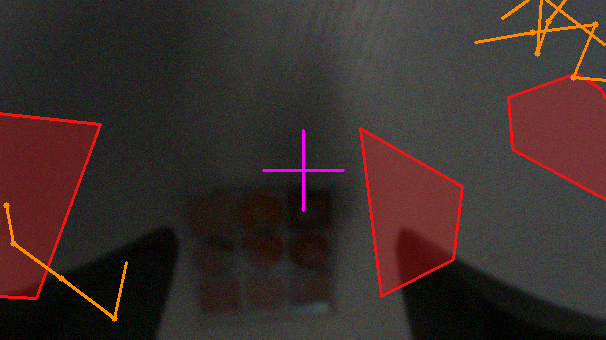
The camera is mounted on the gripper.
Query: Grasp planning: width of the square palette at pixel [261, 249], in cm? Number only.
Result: 6.6
